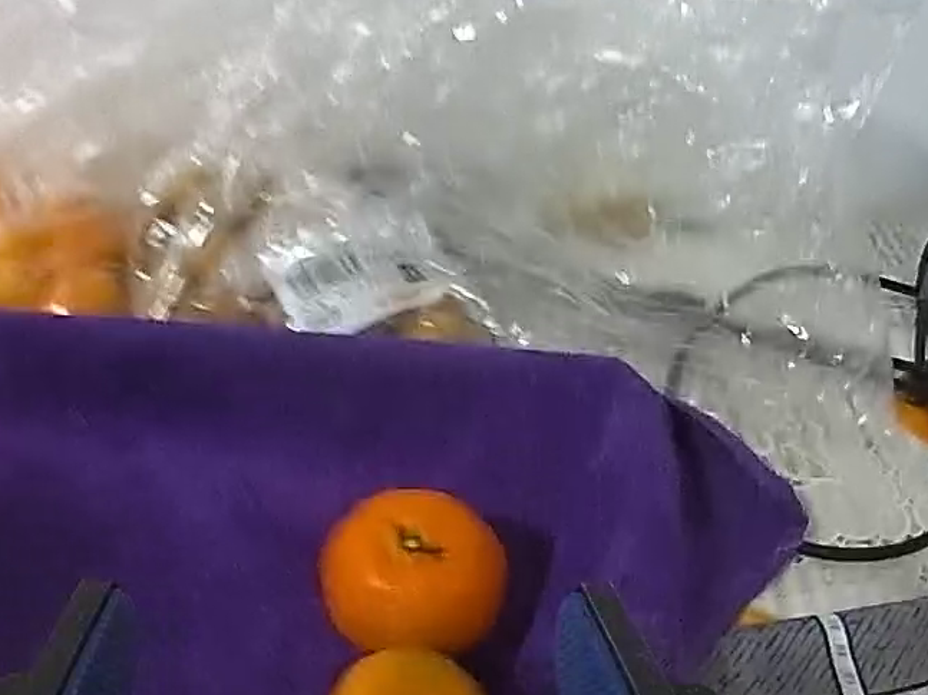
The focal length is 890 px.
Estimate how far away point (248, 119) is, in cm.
31.2
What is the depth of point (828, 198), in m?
0.286
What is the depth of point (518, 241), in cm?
28.1
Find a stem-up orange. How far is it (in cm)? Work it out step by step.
Pixel: (413, 568)
Edges: (318, 568), (507, 575)
Size in pixels = √((507 − 318)² + (575 − 568)²) = 189 px
Real size ≈ 4.3 cm
Depth = focal length × real size ÷ size in pixels = 890 × 4.3 ÷ 189 = 20.2 cm
